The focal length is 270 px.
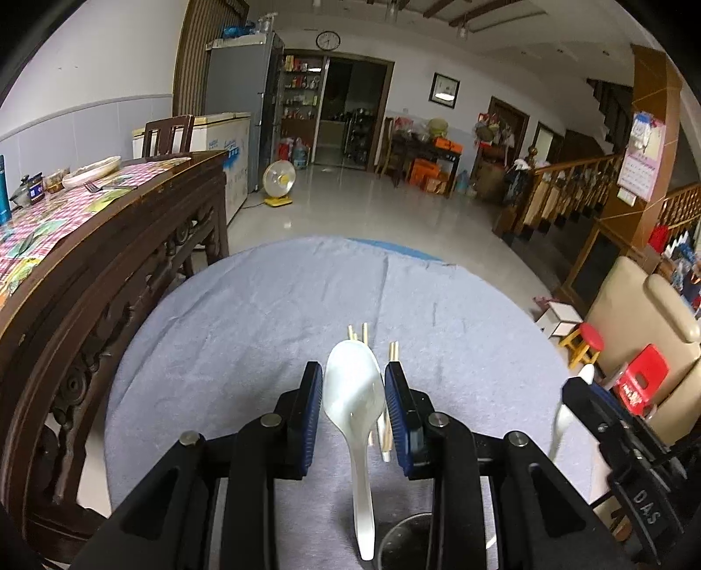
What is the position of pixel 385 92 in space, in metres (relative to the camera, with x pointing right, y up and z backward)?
(0.556, 3.278, -3.262)

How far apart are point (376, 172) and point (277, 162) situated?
239.0 centimetres

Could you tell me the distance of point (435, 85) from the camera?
314.7 centimetres

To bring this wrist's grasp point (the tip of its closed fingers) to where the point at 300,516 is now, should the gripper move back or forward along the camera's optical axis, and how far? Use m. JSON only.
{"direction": "forward", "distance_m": 0.089}

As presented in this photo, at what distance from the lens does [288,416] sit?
0.09 m

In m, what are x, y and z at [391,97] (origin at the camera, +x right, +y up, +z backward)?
(0.649, 3.207, -3.325)

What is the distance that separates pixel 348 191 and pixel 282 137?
1.60m

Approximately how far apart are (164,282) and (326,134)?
502.0 centimetres

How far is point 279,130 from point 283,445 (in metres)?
3.96

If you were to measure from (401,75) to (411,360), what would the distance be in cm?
455.4

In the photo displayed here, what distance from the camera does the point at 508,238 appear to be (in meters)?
2.74

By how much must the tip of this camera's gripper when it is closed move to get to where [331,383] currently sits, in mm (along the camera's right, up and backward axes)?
(-9, -7, 0)

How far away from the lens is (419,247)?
2.19 metres

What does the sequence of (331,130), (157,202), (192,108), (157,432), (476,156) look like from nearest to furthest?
(157,432)
(157,202)
(192,108)
(476,156)
(331,130)

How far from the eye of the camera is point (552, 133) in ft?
11.42

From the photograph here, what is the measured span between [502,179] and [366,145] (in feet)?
8.27

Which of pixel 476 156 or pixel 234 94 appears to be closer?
pixel 234 94

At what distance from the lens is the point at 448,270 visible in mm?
675

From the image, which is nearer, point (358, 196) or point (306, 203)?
point (306, 203)

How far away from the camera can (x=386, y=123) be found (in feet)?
11.72

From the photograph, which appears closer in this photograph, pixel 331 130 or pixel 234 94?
pixel 234 94

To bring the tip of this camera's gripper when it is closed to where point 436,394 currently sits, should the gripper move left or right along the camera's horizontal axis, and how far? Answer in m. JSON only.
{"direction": "right", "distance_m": 0.132}

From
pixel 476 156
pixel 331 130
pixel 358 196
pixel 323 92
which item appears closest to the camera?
pixel 358 196

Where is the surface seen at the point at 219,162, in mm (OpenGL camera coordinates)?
(-366, 389, -618)

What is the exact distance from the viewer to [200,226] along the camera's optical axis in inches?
24.61

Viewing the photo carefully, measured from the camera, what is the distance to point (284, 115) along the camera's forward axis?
11.306ft

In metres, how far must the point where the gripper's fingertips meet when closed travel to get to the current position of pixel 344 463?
0.22
